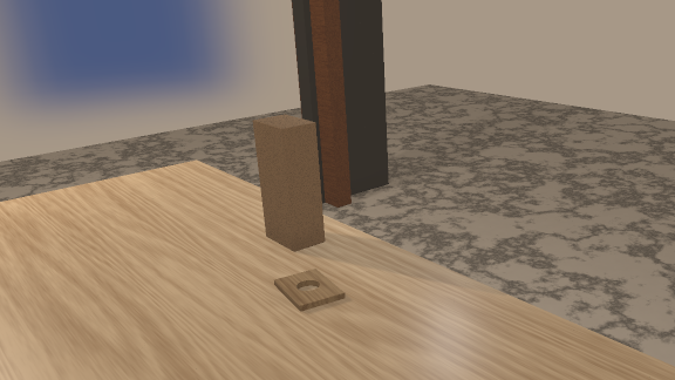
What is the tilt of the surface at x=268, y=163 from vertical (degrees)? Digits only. 0
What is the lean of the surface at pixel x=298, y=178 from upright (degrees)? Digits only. 0
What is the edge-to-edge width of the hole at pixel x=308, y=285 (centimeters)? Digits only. 3.9
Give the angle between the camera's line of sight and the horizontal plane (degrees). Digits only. 18
